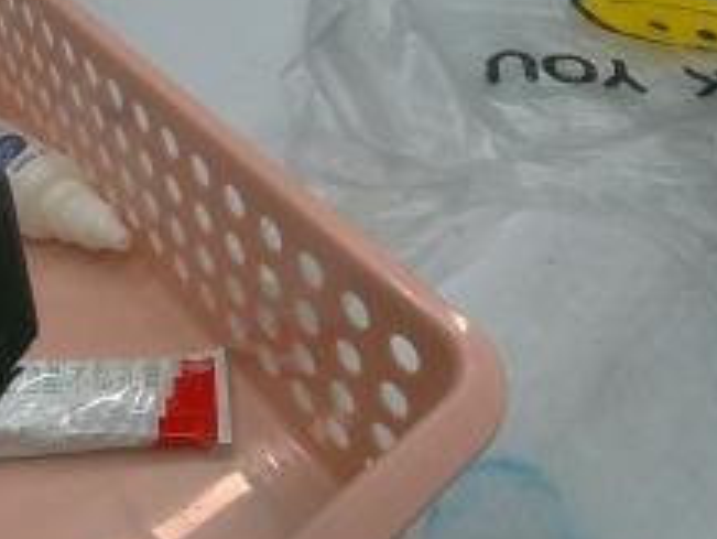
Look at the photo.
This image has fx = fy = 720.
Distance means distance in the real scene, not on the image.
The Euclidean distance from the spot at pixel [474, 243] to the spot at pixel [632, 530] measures 111mm.
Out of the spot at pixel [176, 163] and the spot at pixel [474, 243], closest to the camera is the spot at pixel [176, 163].
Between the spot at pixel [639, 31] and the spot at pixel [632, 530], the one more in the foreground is the spot at pixel [632, 530].
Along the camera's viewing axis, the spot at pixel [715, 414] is 221mm out.
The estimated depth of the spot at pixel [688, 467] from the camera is 208mm.
